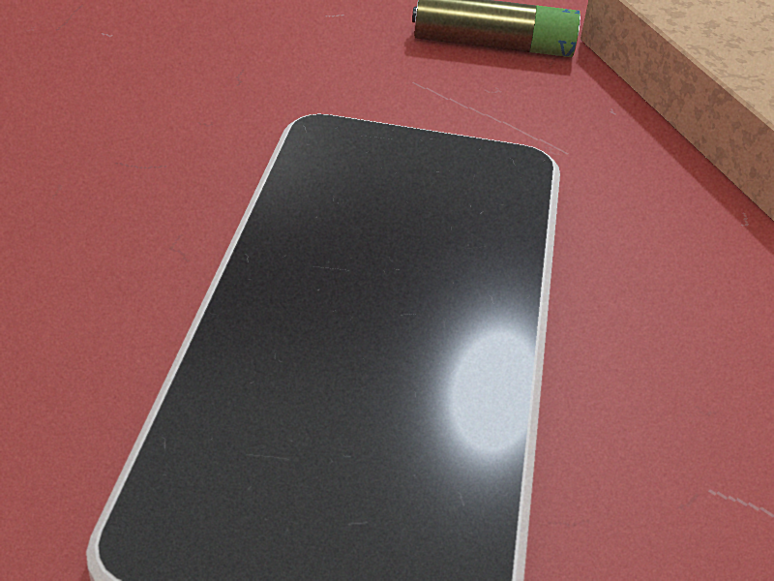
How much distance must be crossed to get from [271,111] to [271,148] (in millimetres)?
18

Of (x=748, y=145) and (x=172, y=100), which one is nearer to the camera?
(x=748, y=145)

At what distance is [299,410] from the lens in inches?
7.70

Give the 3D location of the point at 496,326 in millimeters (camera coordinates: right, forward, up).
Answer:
(23, 217, -8)

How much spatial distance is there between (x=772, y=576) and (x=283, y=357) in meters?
0.099

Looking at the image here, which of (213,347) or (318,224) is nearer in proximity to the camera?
(213,347)

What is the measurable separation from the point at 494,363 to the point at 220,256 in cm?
7.2

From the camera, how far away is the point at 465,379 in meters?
0.205

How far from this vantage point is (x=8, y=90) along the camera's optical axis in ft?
0.945

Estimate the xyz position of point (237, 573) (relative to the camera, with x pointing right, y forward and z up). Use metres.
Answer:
(-0.024, 0.168, -0.046)

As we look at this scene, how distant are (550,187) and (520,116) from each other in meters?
0.047

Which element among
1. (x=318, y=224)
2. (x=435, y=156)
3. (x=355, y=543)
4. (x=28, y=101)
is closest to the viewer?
(x=355, y=543)

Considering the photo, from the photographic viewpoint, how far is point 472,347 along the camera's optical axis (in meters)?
0.212

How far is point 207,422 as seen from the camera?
0.192 m

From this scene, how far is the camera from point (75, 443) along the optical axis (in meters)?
0.196

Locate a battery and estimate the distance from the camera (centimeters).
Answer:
(498, 25), 31.6 centimeters

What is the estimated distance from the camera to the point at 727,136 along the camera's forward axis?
0.276 m

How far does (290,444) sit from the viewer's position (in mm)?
189
